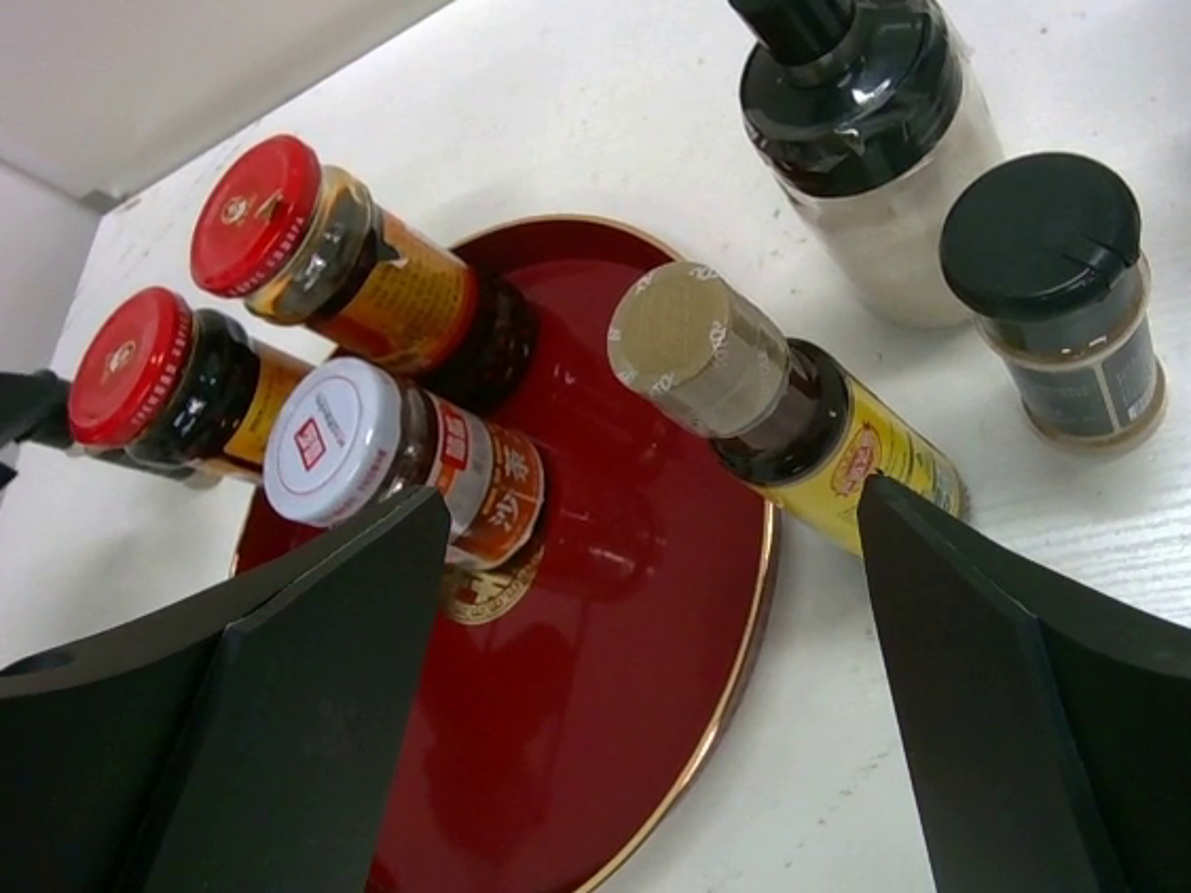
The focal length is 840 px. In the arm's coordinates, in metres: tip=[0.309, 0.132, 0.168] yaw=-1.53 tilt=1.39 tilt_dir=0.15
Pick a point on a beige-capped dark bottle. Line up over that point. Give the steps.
Beige-capped dark bottle: pixel (794, 426)
Going straight down, the gripper lands at: (917, 639)
Gap right in the image ≈ 0.014 m, ignoring height (the point only appears left of the landing spot because of the viewpoint)
Gap up in the image ≈ 0.025 m
Image right, in the arm's axes = (cos(yaw), sin(yaw)) = (cos(-1.53), sin(-1.53)) = (0.041, -0.999)
Image up, in the arm's axes = (-sin(yaw), cos(yaw)) = (0.999, 0.041)
Move = gap right × image right + gap up × image up = 0.014 × (0.041, -0.999) + 0.025 × (0.999, 0.041) = (0.026, -0.013) m
Target = tip + move = (0.309, 0.132) + (0.026, -0.013) = (0.335, 0.119) m
Distance to move = √(0.026² + (-0.013)²) = 0.029 m
Lined up already (within 0.02 m)? 0.029 ≥ 0.02, so no
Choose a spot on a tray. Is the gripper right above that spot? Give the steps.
Tray: pixel (582, 676)
Going straight down, the gripper lands at: (917, 639)
Gap right in the image ≈ -0.129 m
Gap up in the image ≈ 0.001 m
Image right, in the arm's axes = (cos(yaw), sin(yaw)) = (cos(-1.53), sin(-1.53)) = (0.041, -0.999)
Image up, in the arm's axes = (-sin(yaw), cos(yaw)) = (0.999, 0.041)
Move = gap right × image right + gap up × image up = -0.129 × (0.041, -0.999) + 0.001 × (0.999, 0.041) = (-0.004, 0.129) m
Target = tip + move = (0.309, 0.132) + (-0.004, 0.129) = (0.305, 0.261) m
Distance to move = √((-0.004)² + 0.129²) = 0.129 m
Lined up (within 0.02 m)? 0.129 ≥ 0.02, so no
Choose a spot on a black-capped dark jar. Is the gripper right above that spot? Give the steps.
Black-capped dark jar: pixel (1048, 267)
Going straight down, the gripper lands at: (917, 639)
Gap right in the image ≈ 0.070 m
Gap up in the image ≈ 0.051 m
Image right, in the arm's axes = (cos(yaw), sin(yaw)) = (cos(-1.53), sin(-1.53)) = (0.041, -0.999)
Image up, in the arm's axes = (-sin(yaw), cos(yaw)) = (0.999, 0.041)
Move = gap right × image right + gap up × image up = 0.070 × (0.041, -0.999) + 0.051 × (0.999, 0.041) = (0.054, -0.068) m
Target = tip + move = (0.309, 0.132) + (0.054, -0.068) = (0.363, 0.064) m
Distance to move = √(0.054² + (-0.068)²) = 0.087 m
Lined up (within 0.02 m)? 0.087 ≥ 0.02, so no
